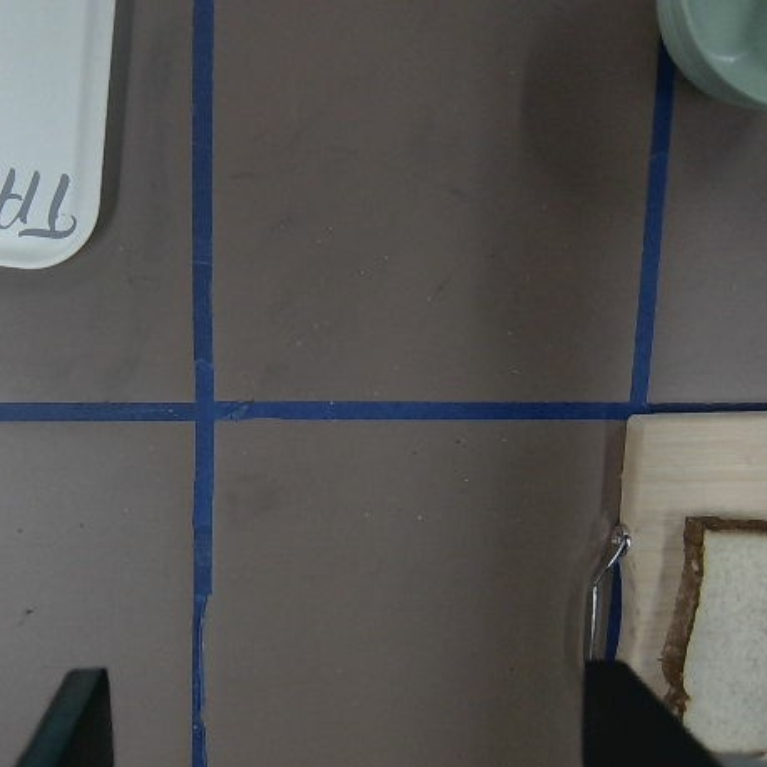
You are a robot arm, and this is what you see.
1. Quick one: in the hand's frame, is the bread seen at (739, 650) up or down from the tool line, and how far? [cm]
down: 10.8
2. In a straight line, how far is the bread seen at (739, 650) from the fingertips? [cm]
36.4
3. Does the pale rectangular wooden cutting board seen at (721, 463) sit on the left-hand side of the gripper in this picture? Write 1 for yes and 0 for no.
0
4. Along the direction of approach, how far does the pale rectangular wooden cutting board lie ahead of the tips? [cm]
26.0
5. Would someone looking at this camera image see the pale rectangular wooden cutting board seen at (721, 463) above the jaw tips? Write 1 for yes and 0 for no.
1
